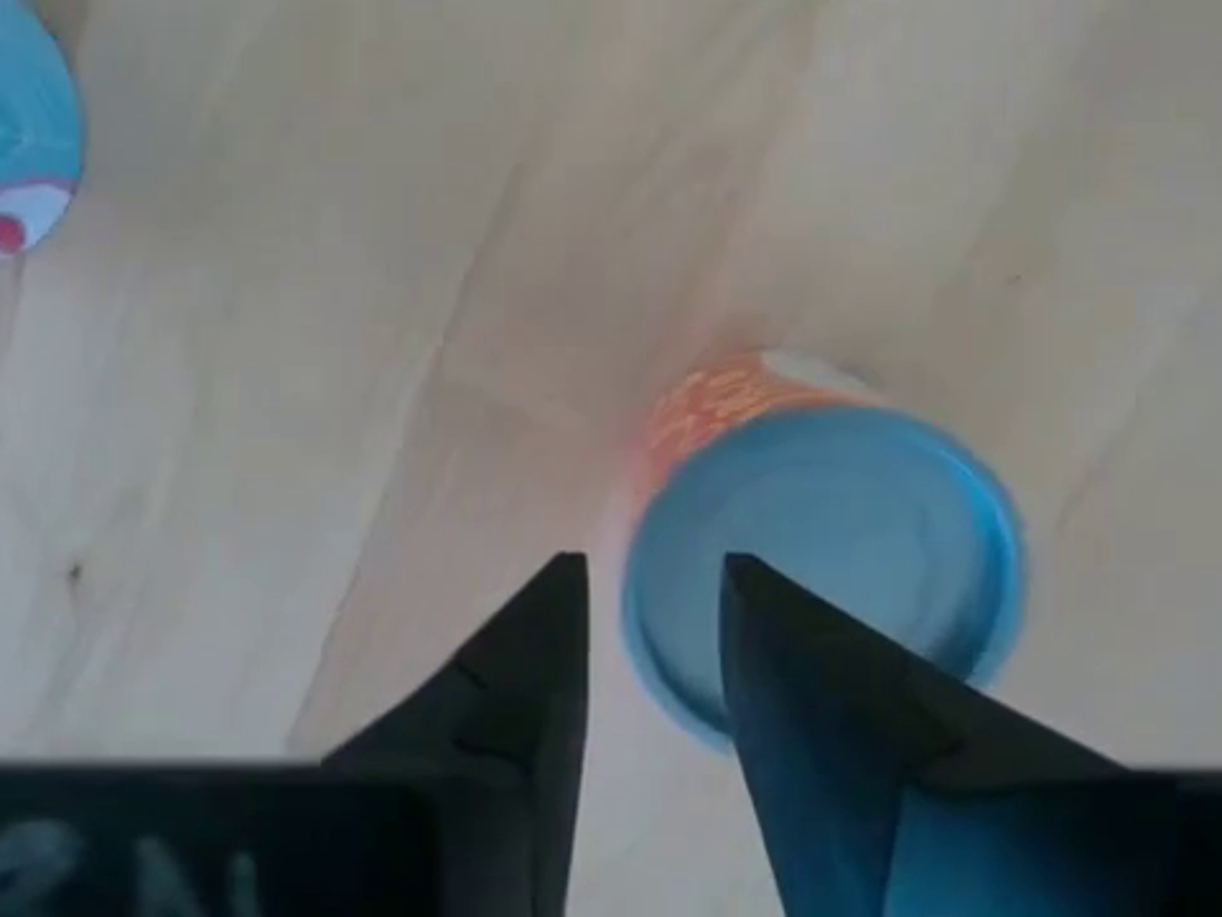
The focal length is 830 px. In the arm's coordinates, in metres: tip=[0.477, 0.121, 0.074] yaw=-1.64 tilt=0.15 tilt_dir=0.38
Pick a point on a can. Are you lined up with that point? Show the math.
Can: pixel (800, 475)
Going straight down, the gripper lands at: (638, 533)
Offset right in the picture ≈ 0.025 m
Offset up in the picture ≈ 0.010 m
Picture right, in the arm's axes = (cos(yaw), sin(yaw)) = (cos(-1.64), sin(-1.64)) = (-0.069, -0.998)
Picture up, in the arm's axes = (-sin(yaw), cos(yaw)) = (0.998, -0.069)
Move = offset right * picture right + offset up * picture up = 0.025 * (-0.069, -0.998) + 0.010 * (0.998, -0.069) = (0.008, -0.026) m
Goal = tip + move = (0.477, 0.121) + (0.008, -0.026) = (0.485, 0.095) m
Distance to move = sqrt(0.008^2 + (-0.026)^2) = 0.027 m
Lined up (within 0.02 m)? 0.027 >= 0.02, so no
